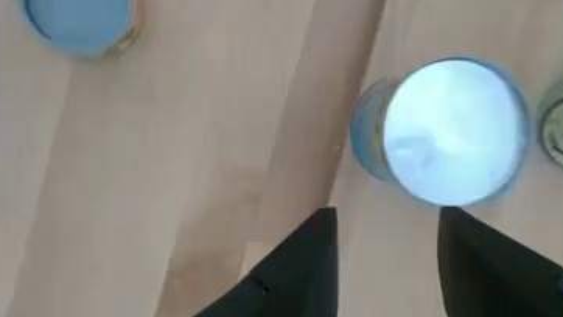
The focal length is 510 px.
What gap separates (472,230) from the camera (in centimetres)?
8.9

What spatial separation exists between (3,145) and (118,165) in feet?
0.243

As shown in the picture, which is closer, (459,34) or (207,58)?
(459,34)

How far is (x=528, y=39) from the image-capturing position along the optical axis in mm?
305

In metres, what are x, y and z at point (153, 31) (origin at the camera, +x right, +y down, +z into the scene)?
(-0.084, -0.085, 0.345)

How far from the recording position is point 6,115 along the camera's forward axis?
348 mm

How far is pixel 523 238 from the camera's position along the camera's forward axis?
1.035ft

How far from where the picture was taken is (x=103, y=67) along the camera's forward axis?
34.7cm

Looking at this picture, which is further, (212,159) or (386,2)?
(212,159)

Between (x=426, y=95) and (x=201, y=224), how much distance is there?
202mm

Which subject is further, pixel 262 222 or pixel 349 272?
pixel 262 222

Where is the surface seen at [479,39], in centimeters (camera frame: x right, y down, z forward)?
(12.5, -7.5, 30.5)

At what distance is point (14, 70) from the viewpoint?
13.62 inches

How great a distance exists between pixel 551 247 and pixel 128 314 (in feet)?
0.951

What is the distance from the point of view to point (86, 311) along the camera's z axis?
36.0 centimetres

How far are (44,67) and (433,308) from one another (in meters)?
0.298

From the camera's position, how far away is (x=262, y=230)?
357mm

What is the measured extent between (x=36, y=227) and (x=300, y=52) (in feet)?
0.699

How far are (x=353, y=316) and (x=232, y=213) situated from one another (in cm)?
10.8

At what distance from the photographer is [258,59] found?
13.67 inches

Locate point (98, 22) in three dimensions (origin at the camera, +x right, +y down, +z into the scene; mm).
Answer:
(-110, -83, 318)
